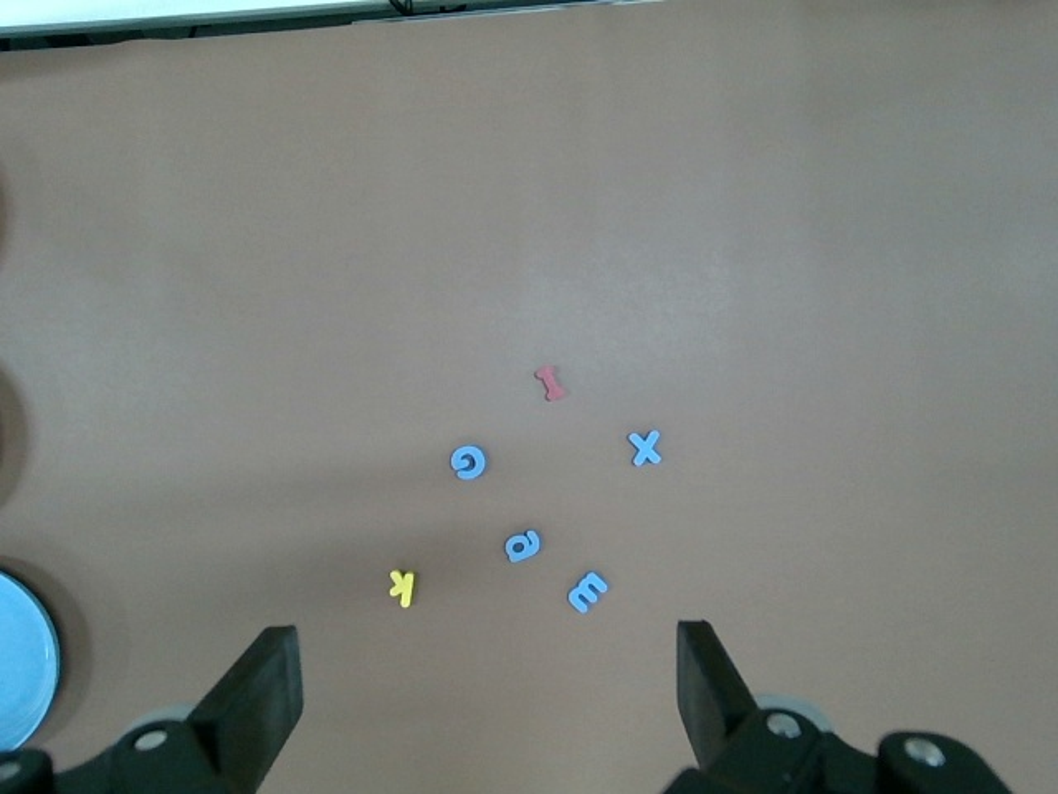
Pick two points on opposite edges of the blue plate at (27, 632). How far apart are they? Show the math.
True span ≈ 13.6 cm
Edge pixels: (29, 591), (29, 736)
Span in pixels = 736 - 591 = 145 px
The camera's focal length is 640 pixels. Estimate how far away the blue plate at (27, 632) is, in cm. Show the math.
Distance = focal length × true span / span in pixels = 640 × 13.6 / 145 = 60.0 cm
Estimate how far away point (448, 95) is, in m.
0.599
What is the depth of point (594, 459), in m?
0.616
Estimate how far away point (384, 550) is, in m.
0.616
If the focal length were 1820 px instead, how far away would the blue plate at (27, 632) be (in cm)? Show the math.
Distance = focal length × true span / span in pixels = 1820 × 13.6 / 145 = 170.7 cm
